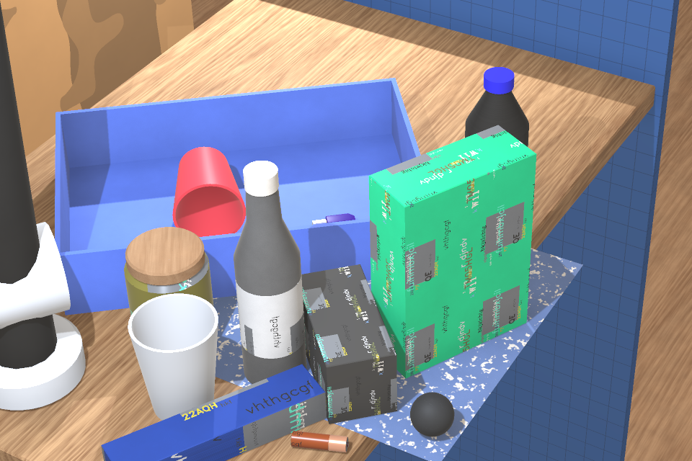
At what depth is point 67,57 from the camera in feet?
6.537

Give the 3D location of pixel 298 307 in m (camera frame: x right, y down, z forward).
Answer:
(-0.044, 0.070, 1.386)

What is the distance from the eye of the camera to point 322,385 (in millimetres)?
1389

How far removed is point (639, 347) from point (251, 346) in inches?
62.34

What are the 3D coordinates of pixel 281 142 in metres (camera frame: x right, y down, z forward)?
(-0.074, -0.100, 1.744)

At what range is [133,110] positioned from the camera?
168.9cm

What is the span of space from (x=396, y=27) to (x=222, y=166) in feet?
1.466

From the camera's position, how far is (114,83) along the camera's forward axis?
2.099 metres

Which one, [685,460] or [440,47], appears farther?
[685,460]

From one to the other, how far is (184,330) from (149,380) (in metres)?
0.064

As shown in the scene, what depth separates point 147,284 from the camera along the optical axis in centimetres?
139.9

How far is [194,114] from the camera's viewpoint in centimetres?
170.4

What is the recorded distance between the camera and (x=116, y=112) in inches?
66.44

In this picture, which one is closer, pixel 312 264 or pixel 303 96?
pixel 312 264

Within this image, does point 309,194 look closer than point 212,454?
No

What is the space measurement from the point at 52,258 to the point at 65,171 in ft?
1.029

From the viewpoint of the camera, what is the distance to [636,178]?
192.1cm
